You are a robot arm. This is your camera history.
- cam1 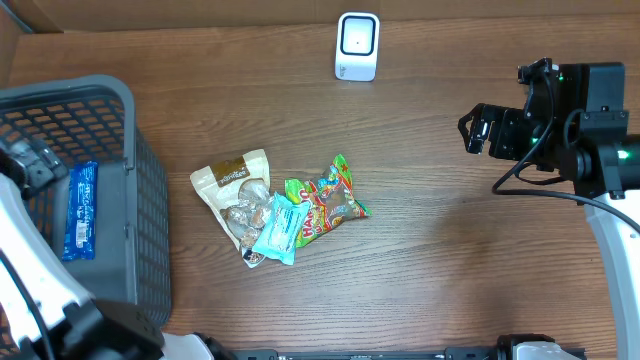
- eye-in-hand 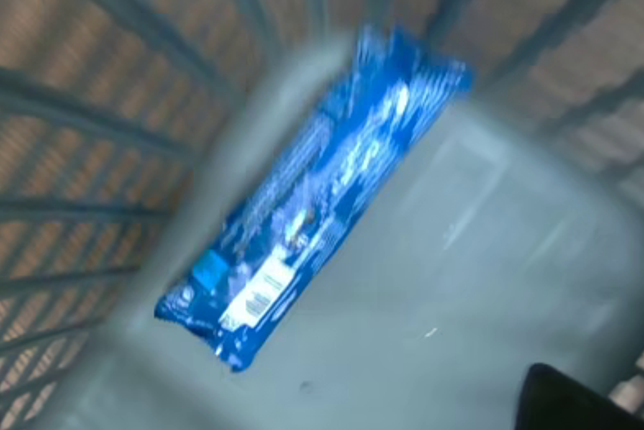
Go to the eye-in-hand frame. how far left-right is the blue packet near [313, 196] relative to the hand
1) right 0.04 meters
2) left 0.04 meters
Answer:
1
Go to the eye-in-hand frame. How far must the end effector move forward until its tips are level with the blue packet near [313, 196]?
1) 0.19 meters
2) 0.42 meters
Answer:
1
